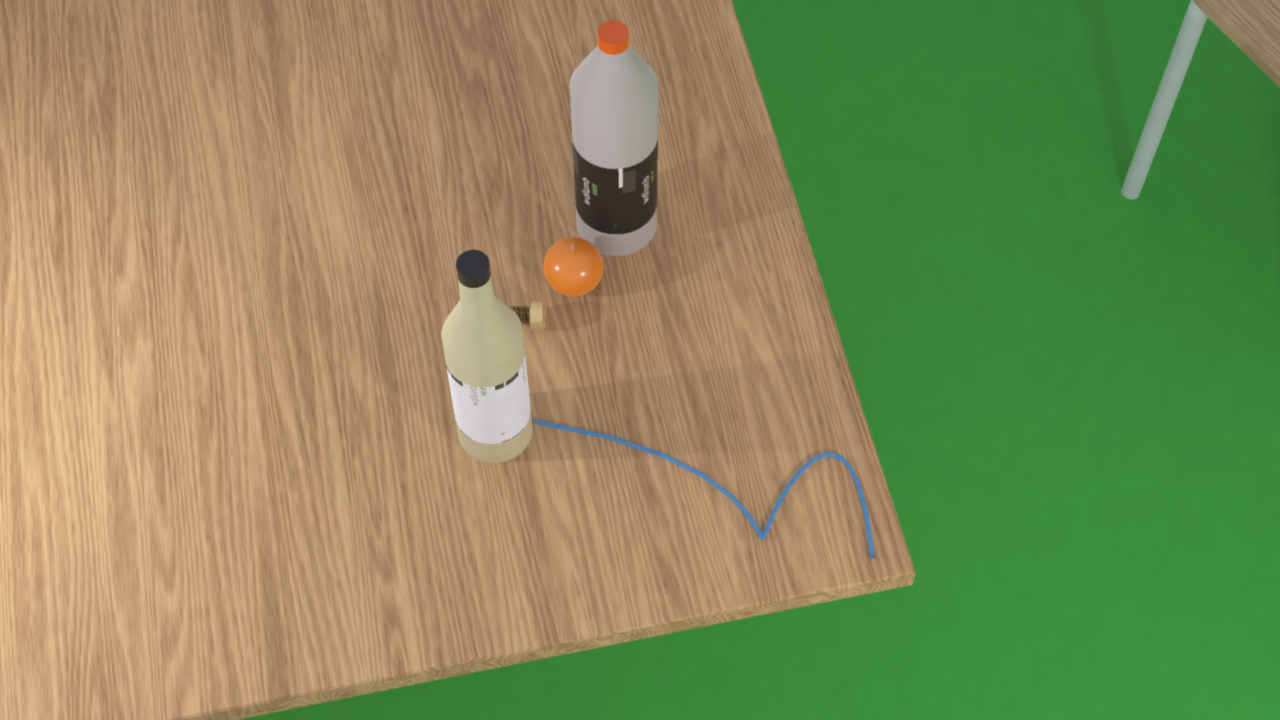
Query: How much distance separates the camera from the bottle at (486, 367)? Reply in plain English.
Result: The depth is 1.73 m.
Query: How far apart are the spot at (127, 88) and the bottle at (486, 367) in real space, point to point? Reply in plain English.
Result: About 0.69 m.
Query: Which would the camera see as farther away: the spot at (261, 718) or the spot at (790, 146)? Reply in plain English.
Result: The spot at (790, 146) is the farther one.
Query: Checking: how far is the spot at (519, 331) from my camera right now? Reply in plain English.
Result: It's 1.74 m away.
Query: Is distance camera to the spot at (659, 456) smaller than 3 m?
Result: yes
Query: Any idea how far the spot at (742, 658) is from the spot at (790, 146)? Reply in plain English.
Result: ~0.86 m
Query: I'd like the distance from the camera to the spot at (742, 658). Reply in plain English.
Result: 2.46 m, roughly.
